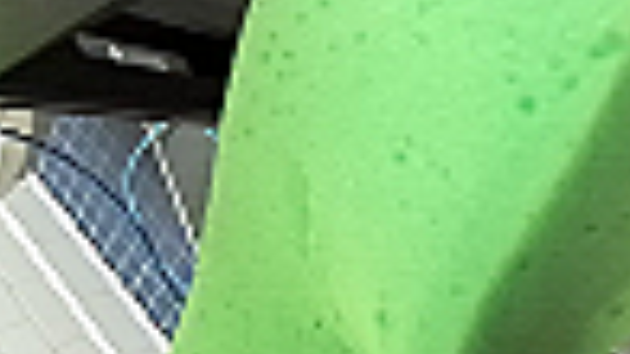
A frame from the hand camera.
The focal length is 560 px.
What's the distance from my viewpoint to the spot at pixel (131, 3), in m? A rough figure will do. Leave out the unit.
0.22

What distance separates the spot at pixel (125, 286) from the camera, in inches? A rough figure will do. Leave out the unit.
46

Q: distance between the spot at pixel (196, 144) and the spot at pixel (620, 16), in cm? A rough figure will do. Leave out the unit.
54

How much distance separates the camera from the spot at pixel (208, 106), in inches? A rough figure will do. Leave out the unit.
10

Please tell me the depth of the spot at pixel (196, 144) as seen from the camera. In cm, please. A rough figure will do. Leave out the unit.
58

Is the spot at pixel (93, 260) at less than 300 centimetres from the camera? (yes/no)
Yes

